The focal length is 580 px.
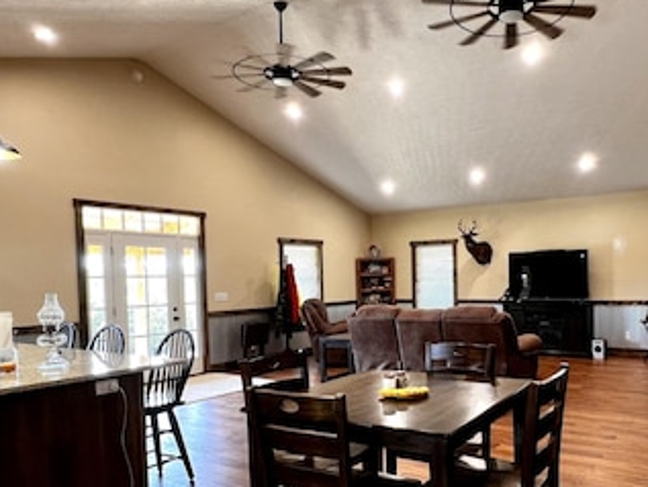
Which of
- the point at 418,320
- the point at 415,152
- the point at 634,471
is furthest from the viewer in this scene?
the point at 415,152

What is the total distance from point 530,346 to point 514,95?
3.09 m

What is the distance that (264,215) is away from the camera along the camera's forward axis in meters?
9.51

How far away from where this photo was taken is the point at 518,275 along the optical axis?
955 centimetres

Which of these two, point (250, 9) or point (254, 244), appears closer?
point (250, 9)

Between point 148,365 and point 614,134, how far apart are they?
20.9ft

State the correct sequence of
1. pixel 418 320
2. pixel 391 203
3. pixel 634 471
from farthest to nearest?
pixel 391 203, pixel 418 320, pixel 634 471

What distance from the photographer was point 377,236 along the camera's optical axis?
459 inches

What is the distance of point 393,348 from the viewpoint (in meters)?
6.50

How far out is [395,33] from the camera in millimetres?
6397

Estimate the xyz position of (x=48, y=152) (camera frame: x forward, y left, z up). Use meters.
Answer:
(7.18, 2.88, 0.94)

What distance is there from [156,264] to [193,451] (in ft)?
12.2

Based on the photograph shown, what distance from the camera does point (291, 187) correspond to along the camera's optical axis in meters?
9.98

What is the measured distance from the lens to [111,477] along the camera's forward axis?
139 inches

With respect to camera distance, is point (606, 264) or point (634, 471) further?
point (606, 264)

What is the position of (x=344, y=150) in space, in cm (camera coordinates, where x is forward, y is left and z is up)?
(918, -39, 139)

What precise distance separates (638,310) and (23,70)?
8.55 metres

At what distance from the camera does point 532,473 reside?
6.30 feet

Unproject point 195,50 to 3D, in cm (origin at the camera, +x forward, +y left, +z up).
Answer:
(755, 141, 223)

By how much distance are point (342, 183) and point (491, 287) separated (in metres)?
3.22

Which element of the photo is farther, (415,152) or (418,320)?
(415,152)

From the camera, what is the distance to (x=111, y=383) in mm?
3557

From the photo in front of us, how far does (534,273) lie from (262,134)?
4852mm
